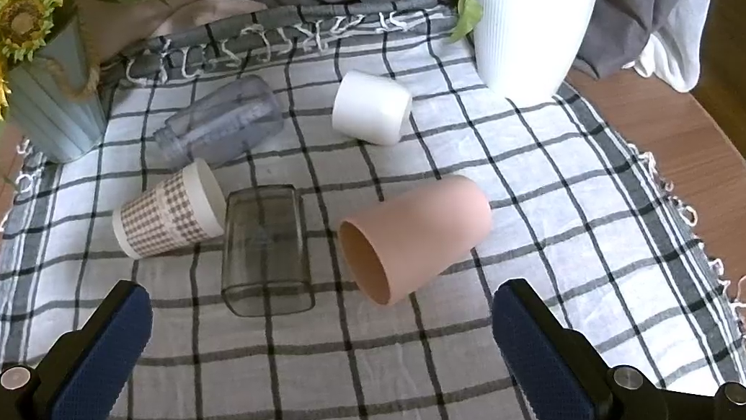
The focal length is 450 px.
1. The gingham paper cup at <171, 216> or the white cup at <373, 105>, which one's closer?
The gingham paper cup
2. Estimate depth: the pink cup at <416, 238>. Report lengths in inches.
11.8 in
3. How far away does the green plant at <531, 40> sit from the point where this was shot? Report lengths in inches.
15.8 in
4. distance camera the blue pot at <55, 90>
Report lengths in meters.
0.411 m
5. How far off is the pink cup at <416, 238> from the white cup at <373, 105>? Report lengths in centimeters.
15.8 cm
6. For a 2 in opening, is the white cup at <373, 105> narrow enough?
No
